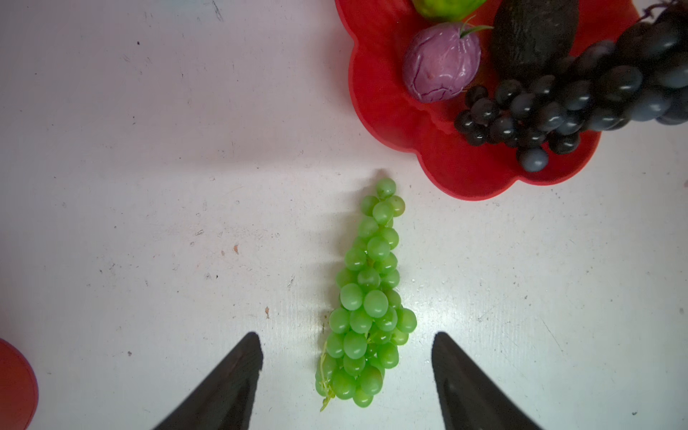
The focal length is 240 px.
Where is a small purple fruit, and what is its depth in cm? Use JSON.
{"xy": [443, 54], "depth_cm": 17.9}
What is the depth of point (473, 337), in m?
0.254
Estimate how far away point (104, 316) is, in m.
0.219
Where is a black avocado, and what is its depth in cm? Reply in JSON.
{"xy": [534, 33], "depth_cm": 18.9}
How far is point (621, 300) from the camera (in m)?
0.266
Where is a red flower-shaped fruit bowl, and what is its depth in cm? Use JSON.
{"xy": [471, 172], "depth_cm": 20.6}
